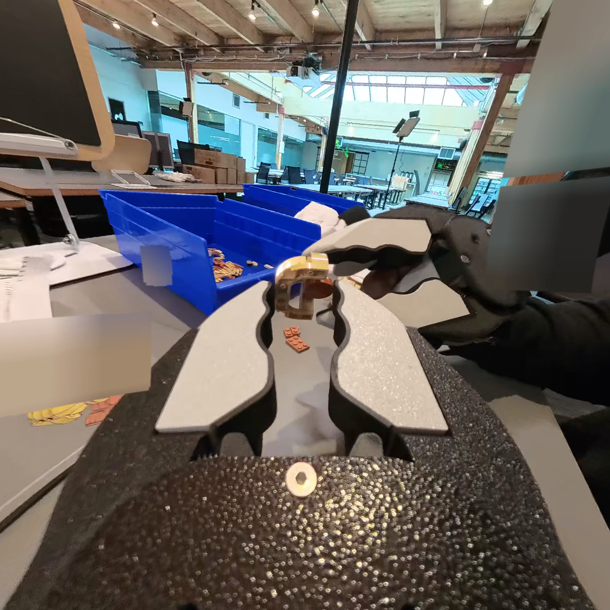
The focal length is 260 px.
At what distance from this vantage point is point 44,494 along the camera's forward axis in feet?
0.469

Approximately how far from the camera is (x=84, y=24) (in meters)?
4.716

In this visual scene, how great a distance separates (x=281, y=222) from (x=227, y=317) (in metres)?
0.385

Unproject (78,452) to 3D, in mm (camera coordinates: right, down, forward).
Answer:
(-141, 92, 160)

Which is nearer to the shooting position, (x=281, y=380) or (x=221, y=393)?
(x=221, y=393)

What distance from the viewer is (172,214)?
0.484 m

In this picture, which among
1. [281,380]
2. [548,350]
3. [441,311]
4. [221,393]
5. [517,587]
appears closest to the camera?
[517,587]

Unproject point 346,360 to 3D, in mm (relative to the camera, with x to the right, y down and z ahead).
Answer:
(13, 17, 80)

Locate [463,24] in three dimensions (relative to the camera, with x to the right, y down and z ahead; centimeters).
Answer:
(254.6, -451.7, 412.3)

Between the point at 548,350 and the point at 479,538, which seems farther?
the point at 548,350

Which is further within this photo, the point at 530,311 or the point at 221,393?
the point at 530,311

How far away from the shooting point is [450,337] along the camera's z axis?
14.7 centimetres

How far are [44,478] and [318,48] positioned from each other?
689.9cm

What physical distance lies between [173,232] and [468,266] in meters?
0.286

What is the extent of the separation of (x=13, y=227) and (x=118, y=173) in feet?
2.474

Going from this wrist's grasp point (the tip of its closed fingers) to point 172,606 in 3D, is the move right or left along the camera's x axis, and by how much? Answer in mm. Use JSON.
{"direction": "left", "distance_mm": 18}

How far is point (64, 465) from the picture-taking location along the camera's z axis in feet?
0.499

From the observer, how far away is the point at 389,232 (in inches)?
6.56

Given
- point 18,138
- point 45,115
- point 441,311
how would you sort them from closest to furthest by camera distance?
point 441,311 < point 18,138 < point 45,115

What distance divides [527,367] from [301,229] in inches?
13.72

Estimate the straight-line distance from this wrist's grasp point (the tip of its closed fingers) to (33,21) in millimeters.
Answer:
551

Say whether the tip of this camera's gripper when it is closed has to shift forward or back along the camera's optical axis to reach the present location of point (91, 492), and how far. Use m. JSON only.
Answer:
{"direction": "back", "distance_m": 0.092}

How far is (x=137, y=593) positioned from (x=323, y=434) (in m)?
0.177

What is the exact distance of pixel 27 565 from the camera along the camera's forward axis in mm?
119

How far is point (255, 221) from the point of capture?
1.595 ft

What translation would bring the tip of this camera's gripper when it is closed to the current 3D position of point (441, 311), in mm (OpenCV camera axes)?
(81, 15, 8)

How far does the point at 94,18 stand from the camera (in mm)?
4951
